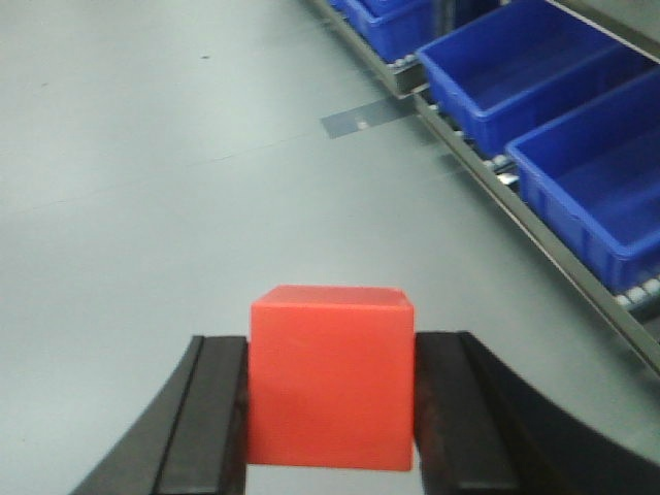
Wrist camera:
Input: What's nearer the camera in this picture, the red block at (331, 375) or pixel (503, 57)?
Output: red block at (331, 375)
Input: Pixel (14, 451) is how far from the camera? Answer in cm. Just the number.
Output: 121
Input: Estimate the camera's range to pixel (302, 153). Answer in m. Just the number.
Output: 1.82
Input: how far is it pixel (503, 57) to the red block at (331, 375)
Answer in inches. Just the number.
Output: 65
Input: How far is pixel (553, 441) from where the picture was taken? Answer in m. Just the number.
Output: 0.08
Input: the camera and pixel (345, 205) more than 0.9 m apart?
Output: yep
